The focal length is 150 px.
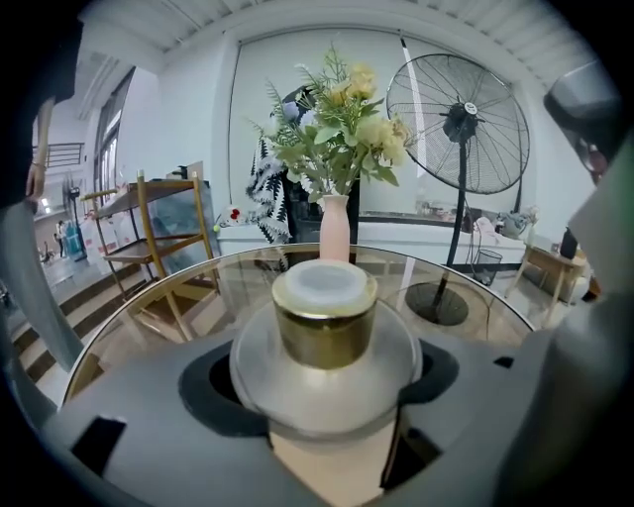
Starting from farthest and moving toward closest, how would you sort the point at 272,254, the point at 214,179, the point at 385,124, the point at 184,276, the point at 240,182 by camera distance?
the point at 240,182
the point at 214,179
the point at 272,254
the point at 184,276
the point at 385,124

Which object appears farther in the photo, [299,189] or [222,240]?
[222,240]

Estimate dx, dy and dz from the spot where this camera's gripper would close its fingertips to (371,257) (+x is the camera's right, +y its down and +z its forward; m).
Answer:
(0.113, -0.041, 0.225)

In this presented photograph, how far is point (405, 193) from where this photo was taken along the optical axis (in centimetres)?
111.0

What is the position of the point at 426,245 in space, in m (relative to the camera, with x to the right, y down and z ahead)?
(0.840, -0.060, 1.029)

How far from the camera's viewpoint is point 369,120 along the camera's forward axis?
146 mm

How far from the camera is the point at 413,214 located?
116.2 cm

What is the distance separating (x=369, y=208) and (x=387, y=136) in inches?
42.75

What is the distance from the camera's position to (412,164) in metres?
1.026

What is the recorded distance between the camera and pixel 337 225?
252 mm

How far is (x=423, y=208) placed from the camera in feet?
3.733

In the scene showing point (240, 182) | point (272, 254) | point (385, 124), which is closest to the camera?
point (385, 124)

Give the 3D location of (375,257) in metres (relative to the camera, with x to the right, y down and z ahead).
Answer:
(0.131, 0.012, 0.333)

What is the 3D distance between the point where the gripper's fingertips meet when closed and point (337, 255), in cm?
16.7

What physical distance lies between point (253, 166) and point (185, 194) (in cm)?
61.9

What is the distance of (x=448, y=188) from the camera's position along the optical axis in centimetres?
104.5

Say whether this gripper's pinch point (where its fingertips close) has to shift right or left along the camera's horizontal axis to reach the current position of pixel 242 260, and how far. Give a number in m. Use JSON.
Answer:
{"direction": "left", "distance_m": 0.186}

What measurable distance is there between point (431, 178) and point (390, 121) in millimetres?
1311

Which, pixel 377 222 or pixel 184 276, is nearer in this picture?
pixel 184 276

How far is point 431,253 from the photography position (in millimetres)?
1046

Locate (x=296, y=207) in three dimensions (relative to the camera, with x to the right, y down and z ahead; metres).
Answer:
(-0.103, -0.206, 0.659)

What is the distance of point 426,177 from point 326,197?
1.335 m

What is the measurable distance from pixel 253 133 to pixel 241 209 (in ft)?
2.288

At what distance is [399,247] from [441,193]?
2.257ft

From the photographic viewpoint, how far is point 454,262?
105.0 centimetres

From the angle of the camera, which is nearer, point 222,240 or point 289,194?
point 289,194
